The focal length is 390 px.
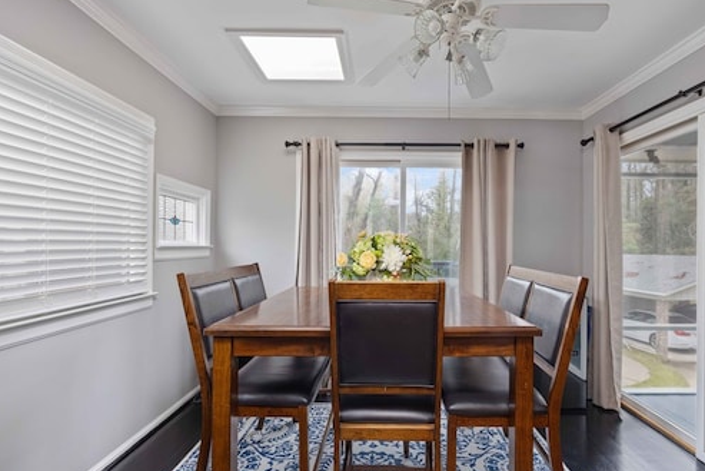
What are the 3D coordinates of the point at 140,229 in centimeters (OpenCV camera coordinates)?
(-130, -3, 258)

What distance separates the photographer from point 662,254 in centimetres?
270

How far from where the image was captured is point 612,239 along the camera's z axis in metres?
2.75

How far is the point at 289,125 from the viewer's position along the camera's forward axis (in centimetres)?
368

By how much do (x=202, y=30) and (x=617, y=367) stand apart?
3576mm

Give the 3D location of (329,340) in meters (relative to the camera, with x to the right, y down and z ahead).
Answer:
(-0.08, 0.39, 1.46)

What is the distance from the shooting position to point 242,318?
166cm

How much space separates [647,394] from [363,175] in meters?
2.92

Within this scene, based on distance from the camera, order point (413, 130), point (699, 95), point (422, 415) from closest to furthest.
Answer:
1. point (422, 415)
2. point (699, 95)
3. point (413, 130)

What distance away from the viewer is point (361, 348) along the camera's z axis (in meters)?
1.38

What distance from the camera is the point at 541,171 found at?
11.4 ft

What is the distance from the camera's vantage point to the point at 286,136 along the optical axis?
368 cm

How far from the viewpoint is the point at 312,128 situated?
366cm

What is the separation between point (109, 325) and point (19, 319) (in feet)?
1.87

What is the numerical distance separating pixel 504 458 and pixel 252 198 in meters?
2.86

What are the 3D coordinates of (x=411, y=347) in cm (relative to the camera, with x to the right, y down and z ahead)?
(21, 39, 135)

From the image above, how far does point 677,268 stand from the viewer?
259 centimetres

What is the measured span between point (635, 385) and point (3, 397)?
380cm

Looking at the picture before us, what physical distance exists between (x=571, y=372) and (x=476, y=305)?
5.62 ft

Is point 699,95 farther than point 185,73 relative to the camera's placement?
No

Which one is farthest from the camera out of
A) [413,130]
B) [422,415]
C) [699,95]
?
[413,130]

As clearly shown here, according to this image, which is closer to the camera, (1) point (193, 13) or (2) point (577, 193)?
(1) point (193, 13)

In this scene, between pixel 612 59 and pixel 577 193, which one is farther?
pixel 577 193
